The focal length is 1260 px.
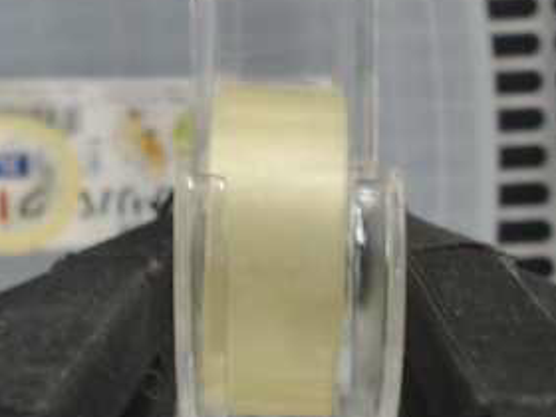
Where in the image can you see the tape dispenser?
(282,114)

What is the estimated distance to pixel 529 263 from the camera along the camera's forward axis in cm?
48.9

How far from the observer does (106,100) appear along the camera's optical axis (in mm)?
399

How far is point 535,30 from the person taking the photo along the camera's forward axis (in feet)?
1.579

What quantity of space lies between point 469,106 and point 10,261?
0.153 m

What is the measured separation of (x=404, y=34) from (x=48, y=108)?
115 millimetres

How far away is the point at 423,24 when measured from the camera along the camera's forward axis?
40.3cm

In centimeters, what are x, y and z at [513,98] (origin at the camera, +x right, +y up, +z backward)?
(9.0, 4.2, -48.3)

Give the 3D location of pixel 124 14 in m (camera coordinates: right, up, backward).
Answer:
(-0.049, 0.061, -0.400)

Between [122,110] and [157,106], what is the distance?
1.1cm

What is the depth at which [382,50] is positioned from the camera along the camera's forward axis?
15.88 inches

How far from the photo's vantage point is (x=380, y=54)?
0.403m

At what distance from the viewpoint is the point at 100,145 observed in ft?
1.310

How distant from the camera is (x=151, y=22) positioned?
15.74 inches
